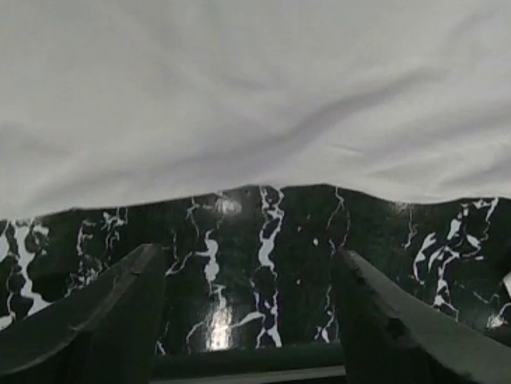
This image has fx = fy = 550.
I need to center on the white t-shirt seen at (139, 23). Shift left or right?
Left
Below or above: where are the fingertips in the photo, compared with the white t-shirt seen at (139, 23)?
Below
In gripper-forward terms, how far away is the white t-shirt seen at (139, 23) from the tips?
5.5 inches
